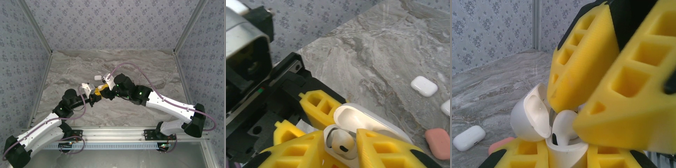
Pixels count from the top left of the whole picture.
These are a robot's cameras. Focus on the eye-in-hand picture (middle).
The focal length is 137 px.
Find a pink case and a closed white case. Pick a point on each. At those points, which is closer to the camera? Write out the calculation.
Pink case: pixel (438, 143), depth ≈ 28.1 cm
Closed white case: pixel (424, 86), depth ≈ 35.5 cm
Depths: 28.1 < 35.5
Closer: pink case
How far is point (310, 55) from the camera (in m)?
0.55
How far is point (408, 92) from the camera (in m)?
0.38
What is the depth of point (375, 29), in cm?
54.9
